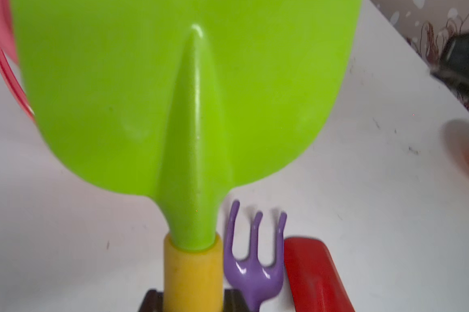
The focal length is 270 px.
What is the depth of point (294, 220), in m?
0.352
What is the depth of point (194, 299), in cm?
7.0
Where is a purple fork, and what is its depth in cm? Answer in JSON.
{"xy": [258, 281], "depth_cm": 30.4}
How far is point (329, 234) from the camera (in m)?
0.352
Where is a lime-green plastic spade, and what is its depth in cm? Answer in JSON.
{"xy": [186, 17], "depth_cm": 5.1}
